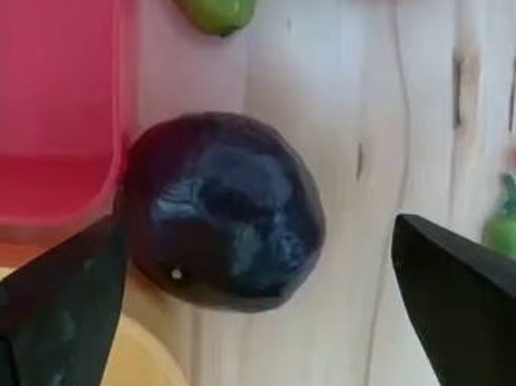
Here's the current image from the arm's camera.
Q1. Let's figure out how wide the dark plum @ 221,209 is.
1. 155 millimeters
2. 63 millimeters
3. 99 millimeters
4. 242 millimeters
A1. 2

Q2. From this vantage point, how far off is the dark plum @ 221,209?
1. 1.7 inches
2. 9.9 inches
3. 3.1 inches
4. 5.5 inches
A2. 4

